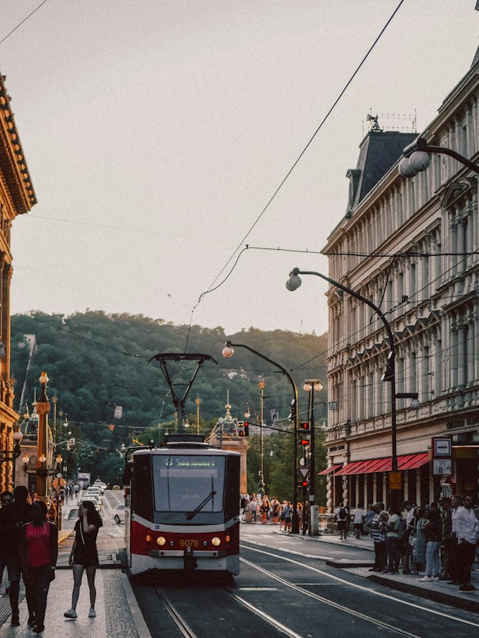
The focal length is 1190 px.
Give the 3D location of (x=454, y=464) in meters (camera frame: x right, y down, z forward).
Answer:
(8.51, 5.75, 46.83)

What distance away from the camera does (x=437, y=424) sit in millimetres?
49500

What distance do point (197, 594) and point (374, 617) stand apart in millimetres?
5412

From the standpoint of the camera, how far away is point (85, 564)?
1673cm

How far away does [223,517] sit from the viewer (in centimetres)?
2444

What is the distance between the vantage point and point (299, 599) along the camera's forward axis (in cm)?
2101

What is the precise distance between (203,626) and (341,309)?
56.8 m

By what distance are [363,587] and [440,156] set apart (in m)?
29.6

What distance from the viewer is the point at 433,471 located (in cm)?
2837

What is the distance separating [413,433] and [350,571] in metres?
23.6

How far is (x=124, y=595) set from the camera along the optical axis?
21.6m

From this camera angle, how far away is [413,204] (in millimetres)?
55626

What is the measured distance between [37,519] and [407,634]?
5.05 metres

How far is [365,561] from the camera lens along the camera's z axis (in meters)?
33.7

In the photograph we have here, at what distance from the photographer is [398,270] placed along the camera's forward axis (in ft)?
191

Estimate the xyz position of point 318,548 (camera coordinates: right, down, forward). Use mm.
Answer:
(3035, 8772, 45129)

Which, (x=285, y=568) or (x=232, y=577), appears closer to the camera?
(x=232, y=577)

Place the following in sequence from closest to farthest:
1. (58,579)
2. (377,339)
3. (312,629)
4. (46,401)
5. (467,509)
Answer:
(312,629) < (467,509) < (58,579) < (46,401) < (377,339)

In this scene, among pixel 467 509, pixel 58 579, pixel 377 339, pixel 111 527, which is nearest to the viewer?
pixel 467 509

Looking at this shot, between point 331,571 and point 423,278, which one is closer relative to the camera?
point 331,571

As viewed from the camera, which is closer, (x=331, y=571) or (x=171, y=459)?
(x=171, y=459)

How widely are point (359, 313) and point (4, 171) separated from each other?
22124 millimetres

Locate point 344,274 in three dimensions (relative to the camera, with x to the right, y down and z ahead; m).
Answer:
(6.44, -2.73, 73.32)
